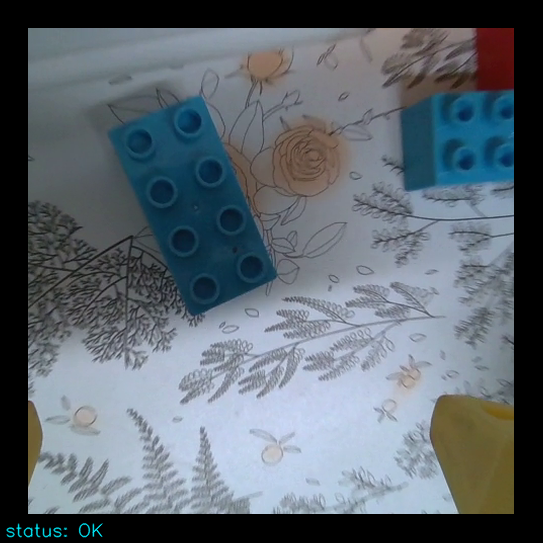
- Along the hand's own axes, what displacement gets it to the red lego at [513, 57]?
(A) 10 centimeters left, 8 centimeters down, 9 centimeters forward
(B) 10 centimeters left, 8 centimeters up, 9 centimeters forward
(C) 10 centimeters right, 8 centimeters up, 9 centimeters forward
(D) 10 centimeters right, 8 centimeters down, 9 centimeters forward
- C
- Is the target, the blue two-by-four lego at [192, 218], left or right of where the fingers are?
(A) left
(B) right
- A
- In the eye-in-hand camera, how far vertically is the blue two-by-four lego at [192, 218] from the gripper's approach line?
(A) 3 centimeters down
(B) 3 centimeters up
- B
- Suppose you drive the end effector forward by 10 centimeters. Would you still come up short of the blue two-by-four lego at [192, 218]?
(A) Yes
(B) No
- B
